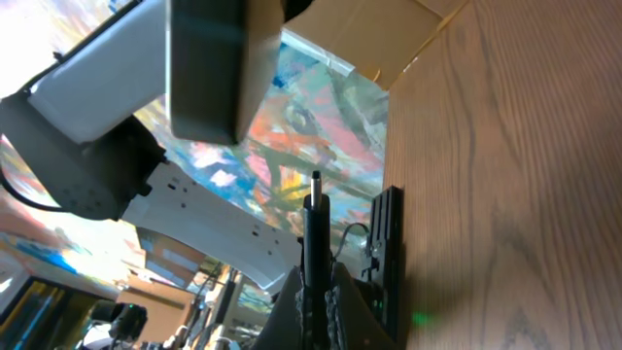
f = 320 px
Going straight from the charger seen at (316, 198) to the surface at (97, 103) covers 22.9 cm.
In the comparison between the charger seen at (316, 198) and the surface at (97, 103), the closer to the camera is the charger seen at (316, 198).
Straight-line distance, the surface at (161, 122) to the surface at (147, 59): 103.5 cm.
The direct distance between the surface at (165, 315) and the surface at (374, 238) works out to 379.0 cm.
